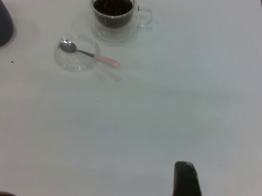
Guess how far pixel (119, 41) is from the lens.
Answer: About 0.595 metres from the camera.
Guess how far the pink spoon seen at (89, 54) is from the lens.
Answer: About 0.574 metres from the camera.
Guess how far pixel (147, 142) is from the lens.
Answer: About 0.487 metres from the camera.
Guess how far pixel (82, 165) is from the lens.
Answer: About 0.464 metres from the camera.
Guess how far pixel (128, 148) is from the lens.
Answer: About 0.481 metres from the camera.
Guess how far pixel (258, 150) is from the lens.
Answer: About 0.488 metres from the camera.
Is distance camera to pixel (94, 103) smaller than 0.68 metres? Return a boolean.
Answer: True
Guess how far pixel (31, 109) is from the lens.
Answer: The camera is 0.510 metres from pixel (31, 109).
